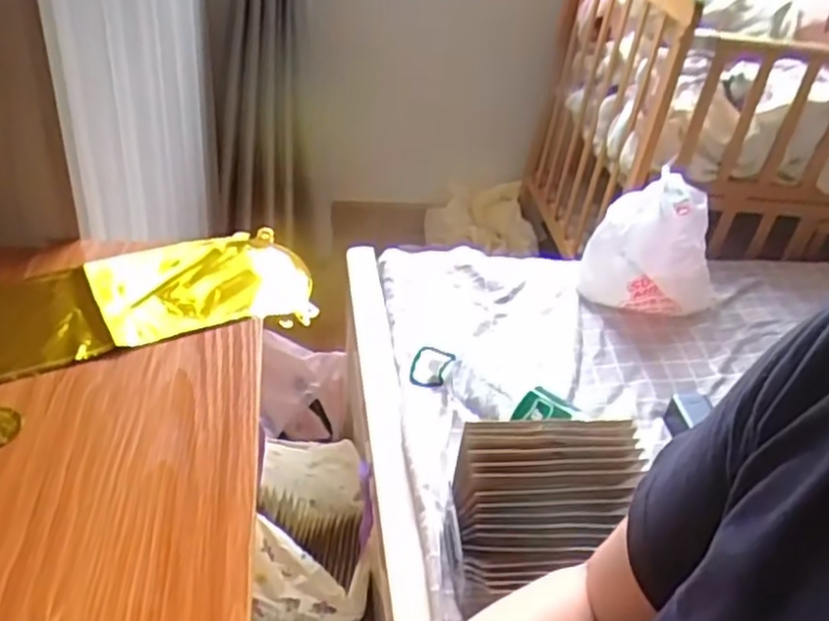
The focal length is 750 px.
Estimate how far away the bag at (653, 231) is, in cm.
128.6
